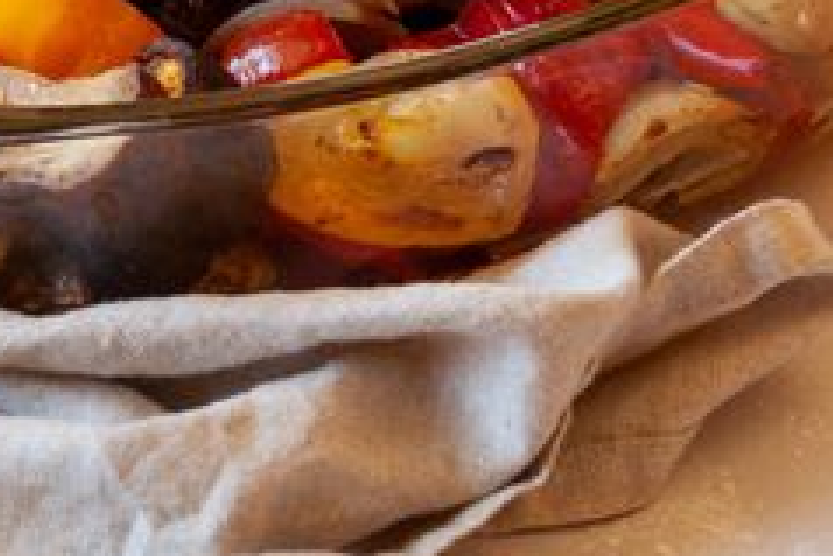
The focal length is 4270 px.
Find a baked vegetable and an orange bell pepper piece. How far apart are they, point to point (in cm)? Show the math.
Baked vegetable: pixel (411, 166), depth: about 63.9 cm
Orange bell pepper piece: pixel (47, 15), depth: about 68.3 cm
Offset in the image plane: about 5.8 cm
Depth offset = 68.3 - 63.9 = 4.4 cm
Straight-line distance = sqrt(offset in the image plane^2 + depth offset^2) = sqrt(5.8^2 + 4.4^2) = 7.3 cm
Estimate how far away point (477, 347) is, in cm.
63.4
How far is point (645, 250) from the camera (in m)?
0.66
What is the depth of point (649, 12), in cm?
63.9
